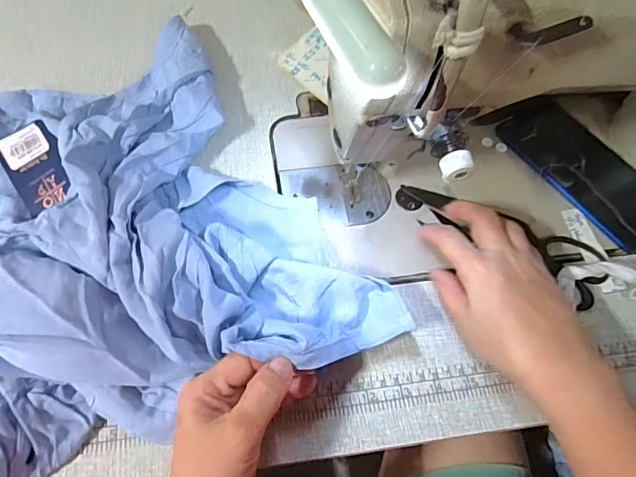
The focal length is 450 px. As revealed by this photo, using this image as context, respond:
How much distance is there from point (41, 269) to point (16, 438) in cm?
10.7

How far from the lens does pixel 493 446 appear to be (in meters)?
0.504

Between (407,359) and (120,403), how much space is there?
0.675 feet

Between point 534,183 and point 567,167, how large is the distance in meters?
0.032

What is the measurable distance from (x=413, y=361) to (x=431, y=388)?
2.1cm

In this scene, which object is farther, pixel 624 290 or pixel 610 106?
pixel 610 106

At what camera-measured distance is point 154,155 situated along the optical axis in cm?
36.8

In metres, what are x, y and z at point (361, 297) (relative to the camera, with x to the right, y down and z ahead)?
(0.031, 0.043, 0.348)

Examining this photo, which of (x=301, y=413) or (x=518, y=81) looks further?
(x=301, y=413)

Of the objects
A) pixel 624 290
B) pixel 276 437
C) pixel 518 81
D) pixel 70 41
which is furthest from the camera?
pixel 70 41

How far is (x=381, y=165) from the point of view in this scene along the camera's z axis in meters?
0.423

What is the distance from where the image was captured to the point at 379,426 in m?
0.332

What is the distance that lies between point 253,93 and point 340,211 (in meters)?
0.157

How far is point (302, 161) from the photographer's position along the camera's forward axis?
417 millimetres

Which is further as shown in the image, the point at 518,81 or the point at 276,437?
the point at 276,437

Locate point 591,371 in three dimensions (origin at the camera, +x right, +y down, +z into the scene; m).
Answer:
(0.162, 0.078, 0.290)

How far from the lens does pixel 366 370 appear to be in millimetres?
347

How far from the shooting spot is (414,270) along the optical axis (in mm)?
383

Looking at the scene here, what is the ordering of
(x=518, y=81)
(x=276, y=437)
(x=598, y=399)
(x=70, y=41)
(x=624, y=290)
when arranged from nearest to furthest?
1. (x=518, y=81)
2. (x=598, y=399)
3. (x=276, y=437)
4. (x=624, y=290)
5. (x=70, y=41)

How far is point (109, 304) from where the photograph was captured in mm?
309

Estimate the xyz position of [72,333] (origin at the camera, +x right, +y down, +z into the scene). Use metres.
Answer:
(-0.160, 0.061, 0.284)

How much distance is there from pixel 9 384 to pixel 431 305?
31.0 centimetres

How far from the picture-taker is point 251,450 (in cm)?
25.6
